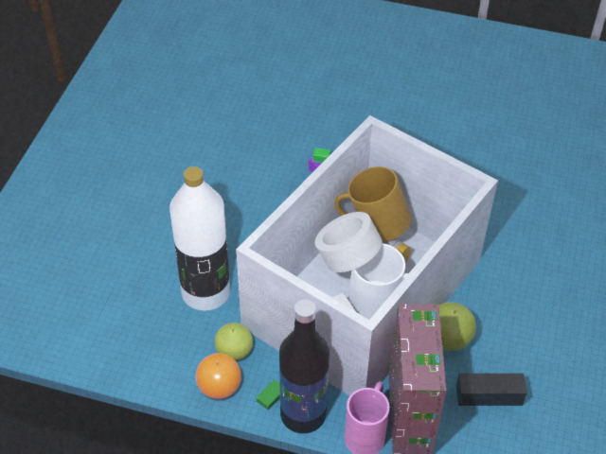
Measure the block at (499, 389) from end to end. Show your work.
Real size ≈ 11.3 cm
Endpoints: (456, 389), (525, 389)
Size in the image = 525 - 456 = 69 px
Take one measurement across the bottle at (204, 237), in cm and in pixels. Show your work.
Real size ≈ 8.4 cm
Endpoints: (175, 241), (225, 235)
Size in the image = sqrt((225 - 175)^2 + (241 - 235)^2) = 50 px
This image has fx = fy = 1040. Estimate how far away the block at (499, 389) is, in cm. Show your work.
Distance = focal length * real size / size in the image = 1040 * 11.3 / 69 = 170.3 cm
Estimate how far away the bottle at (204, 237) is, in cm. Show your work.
Distance = focal length * real size / size in the image = 1040 * 8.4 / 50 = 174.7 cm
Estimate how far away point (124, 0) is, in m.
2.39
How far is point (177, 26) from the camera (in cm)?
233.8
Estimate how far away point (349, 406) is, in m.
1.63
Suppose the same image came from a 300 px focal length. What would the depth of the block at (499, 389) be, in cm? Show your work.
Distance = focal length * real size / size in the image = 300 * 11.3 / 69 = 49.1 cm
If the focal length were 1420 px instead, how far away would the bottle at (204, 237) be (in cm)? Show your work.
Distance = focal length * real size / size in the image = 1420 * 8.4 / 50 = 238.6 cm
